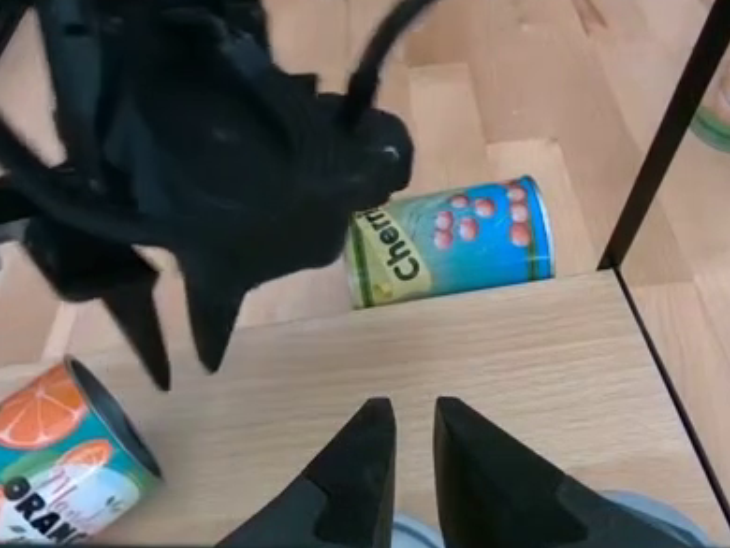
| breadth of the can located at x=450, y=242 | 5.0 centimeters. |
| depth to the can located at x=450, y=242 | 28.7 centimeters. |
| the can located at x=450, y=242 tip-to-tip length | 9.6 centimeters. |
